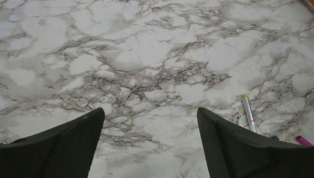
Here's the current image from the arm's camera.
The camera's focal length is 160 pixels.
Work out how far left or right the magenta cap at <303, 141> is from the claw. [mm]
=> Right: 272 mm
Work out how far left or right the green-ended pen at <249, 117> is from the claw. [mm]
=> Right: 175 mm
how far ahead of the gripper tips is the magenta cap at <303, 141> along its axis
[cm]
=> 3.2 cm
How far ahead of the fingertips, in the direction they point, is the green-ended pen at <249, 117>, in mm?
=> 69 mm
